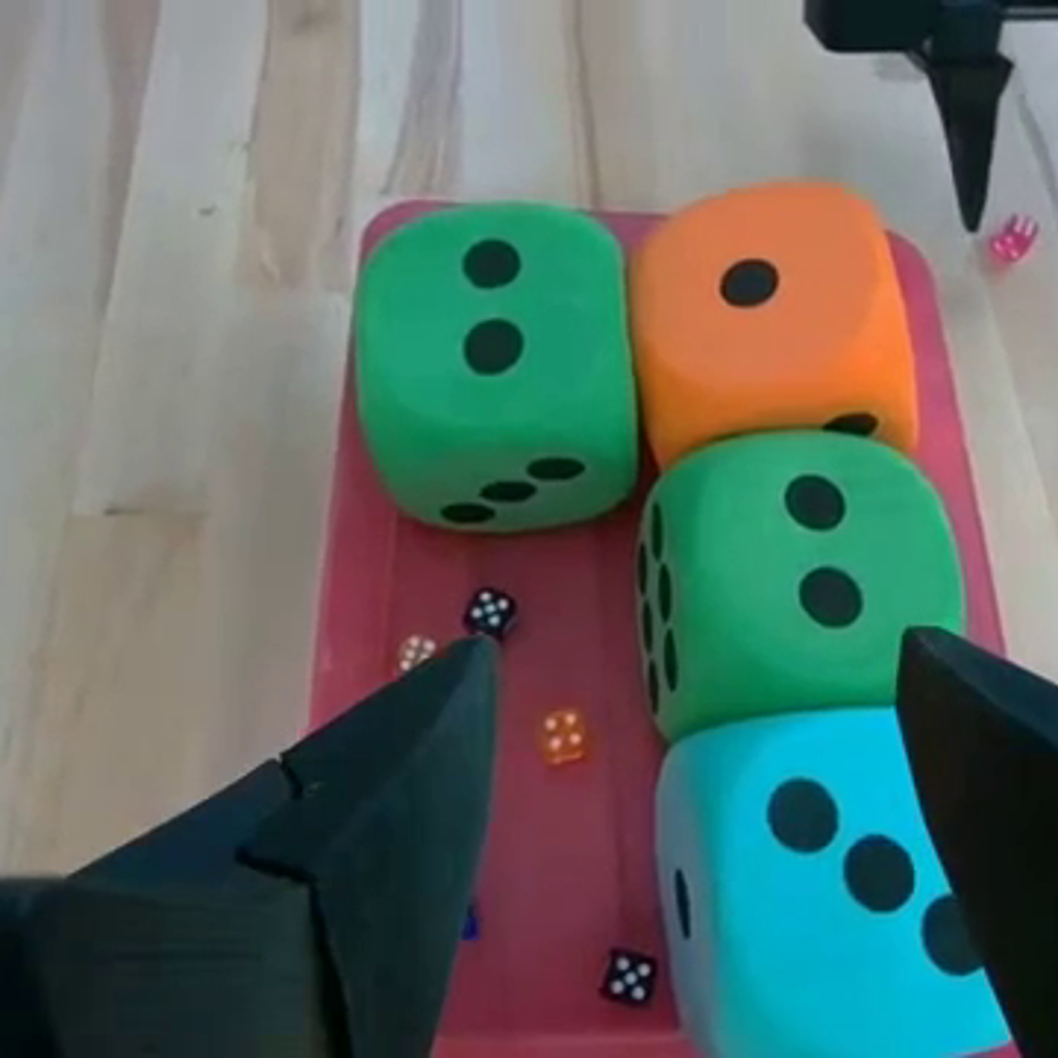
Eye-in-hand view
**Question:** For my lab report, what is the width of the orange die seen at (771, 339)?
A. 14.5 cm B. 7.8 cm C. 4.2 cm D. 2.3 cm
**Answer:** B

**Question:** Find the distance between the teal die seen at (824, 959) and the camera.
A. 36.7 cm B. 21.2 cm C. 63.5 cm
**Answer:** B

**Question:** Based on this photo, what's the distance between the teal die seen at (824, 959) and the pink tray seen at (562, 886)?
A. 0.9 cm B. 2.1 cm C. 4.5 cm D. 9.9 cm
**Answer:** D

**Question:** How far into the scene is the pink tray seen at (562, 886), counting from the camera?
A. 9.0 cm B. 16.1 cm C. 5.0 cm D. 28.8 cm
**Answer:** D

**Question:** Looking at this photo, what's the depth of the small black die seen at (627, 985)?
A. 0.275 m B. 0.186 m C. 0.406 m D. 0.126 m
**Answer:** A

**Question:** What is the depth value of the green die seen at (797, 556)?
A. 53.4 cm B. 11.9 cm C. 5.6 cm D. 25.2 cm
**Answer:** D

